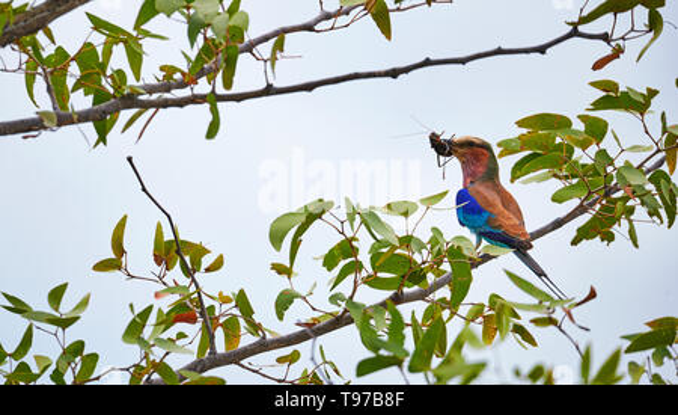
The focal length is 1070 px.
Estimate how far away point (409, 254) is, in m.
1.456
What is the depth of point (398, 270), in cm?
147.5
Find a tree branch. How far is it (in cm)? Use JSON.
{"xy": [393, 298], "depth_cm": 150.6}
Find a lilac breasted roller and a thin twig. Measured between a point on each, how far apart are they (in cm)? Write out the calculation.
Lilac breasted roller: pixel (488, 201), depth ~ 178.0 cm
Thin twig: pixel (181, 257), depth ~ 148.6 cm
Gap in the image plane ~ 47.5 cm
Depth gap = 178.0 - 148.6 = 29.4 cm
Distance = sqrt(gap in the image plane**2 + depth gap**2) = sqrt(47.5**2 + 29.4**2) = 55.9 cm
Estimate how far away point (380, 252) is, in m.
1.465
